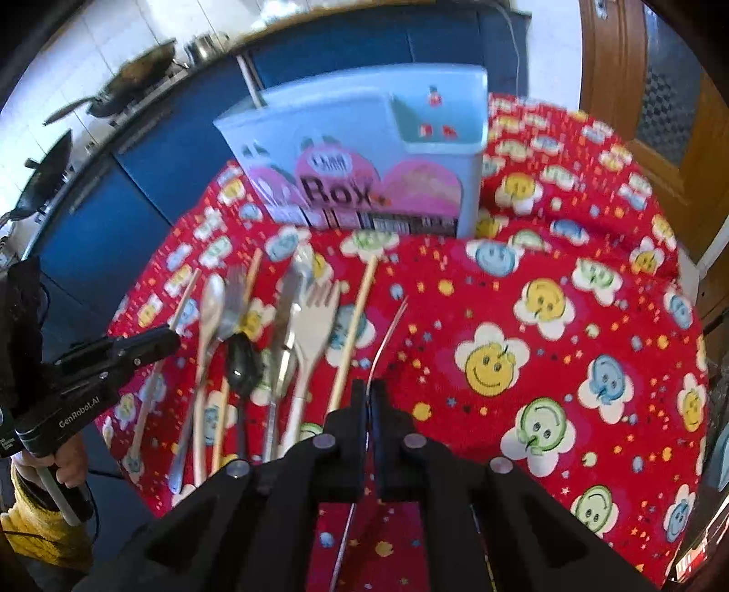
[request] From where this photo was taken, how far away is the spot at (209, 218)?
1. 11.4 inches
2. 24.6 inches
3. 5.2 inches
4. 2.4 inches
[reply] 1
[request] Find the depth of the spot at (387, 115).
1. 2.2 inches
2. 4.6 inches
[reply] 2
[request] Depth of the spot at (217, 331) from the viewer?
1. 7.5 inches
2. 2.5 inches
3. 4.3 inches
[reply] 1
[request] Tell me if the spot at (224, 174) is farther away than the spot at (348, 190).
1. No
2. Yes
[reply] 2
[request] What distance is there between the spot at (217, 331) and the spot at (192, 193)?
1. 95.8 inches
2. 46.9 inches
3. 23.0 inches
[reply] 3
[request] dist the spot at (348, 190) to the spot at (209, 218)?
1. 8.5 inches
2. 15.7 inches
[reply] 1
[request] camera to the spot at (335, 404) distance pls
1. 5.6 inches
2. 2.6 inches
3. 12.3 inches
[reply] 1
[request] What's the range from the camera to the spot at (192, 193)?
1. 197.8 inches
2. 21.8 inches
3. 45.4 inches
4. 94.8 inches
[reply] 2
